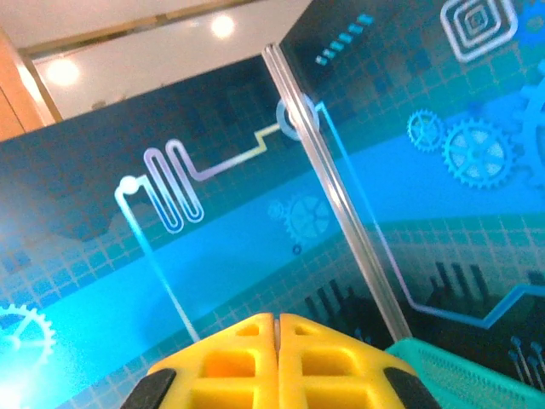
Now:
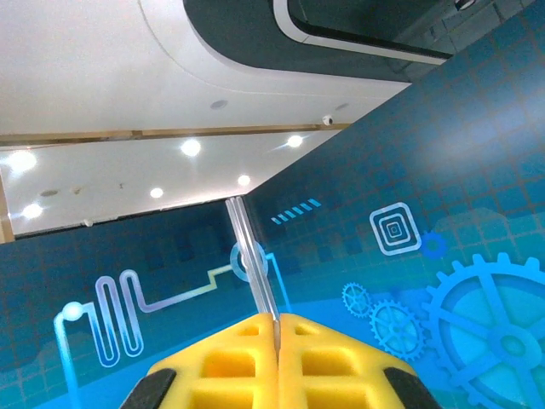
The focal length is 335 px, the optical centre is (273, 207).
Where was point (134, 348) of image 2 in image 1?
[194, 214]
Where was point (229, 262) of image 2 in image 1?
[276, 121]
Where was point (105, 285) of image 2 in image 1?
[153, 157]
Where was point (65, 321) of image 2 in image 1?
[124, 195]
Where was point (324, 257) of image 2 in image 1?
[383, 89]
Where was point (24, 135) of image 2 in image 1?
[53, 42]
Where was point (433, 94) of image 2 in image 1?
out of view
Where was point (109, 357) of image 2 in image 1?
[173, 224]
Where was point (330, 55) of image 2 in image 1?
out of view
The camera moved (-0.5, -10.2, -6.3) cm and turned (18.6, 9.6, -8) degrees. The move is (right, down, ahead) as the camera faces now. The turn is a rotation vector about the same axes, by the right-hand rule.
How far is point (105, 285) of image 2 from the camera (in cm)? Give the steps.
Same point in image 1: (153, 157)
Lens distortion: small
Corrected for the turn = (153, 157) rotated by (-18.6, -9.6, 8) degrees = (87, 245)
Parallax in y = 245 - 285 = -40 px
Pixels from centre = 245 - 207 = 38 px
Depth = (focal length * move down - pixels from centre * move ahead) / parallax = (335 * (-10.2) - 38 * (-6.3)) / (-40) = (-3417 - (-239.4)) / (-40) = -3177.6 / (-40) = 79.4 cm
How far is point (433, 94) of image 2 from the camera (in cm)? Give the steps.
Same point in image 1: out of view, so can't triangulate
Estimated depth ~ 52.7 cm
